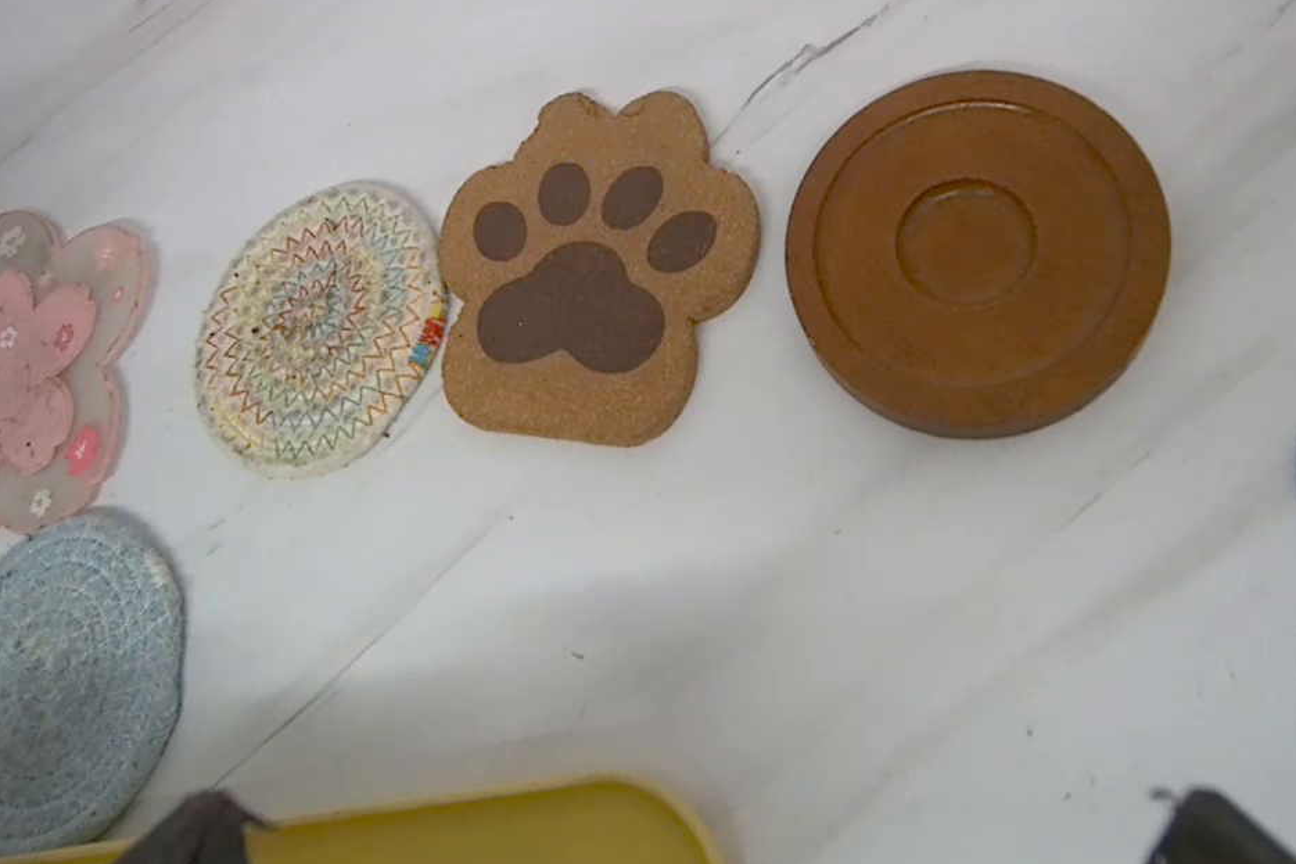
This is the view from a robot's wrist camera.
1. In this picture, how far from the camera is the woven coaster seen at (57, 674)? (in cm)
31.9
2. Edge to edge, how wide is the dark wooden round? (in cm)
10.7
3. How far is the woven coaster seen at (57, 674) from the dark wooden round seen at (982, 223)? (in cm)
33.8
